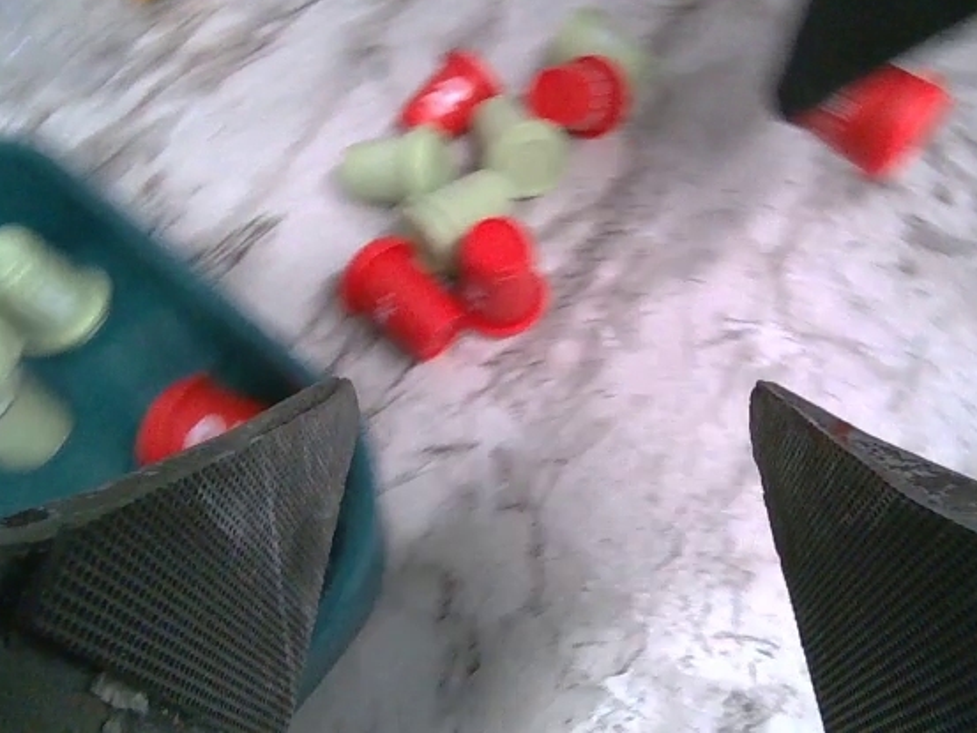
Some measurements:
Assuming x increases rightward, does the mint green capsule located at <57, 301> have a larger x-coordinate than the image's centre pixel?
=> No
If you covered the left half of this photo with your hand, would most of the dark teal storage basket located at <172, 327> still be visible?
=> No
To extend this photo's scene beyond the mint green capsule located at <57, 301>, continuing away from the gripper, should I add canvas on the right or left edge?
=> Left
